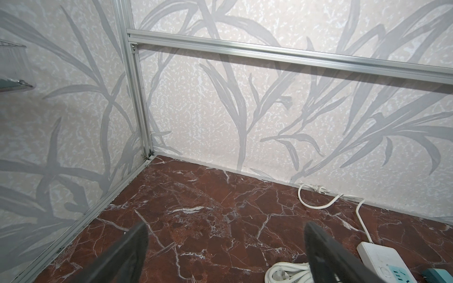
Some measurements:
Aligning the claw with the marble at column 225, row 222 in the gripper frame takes 0.3 cm to the right and 29.5 cm down.
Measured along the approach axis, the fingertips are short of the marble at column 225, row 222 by 23.4 cm.
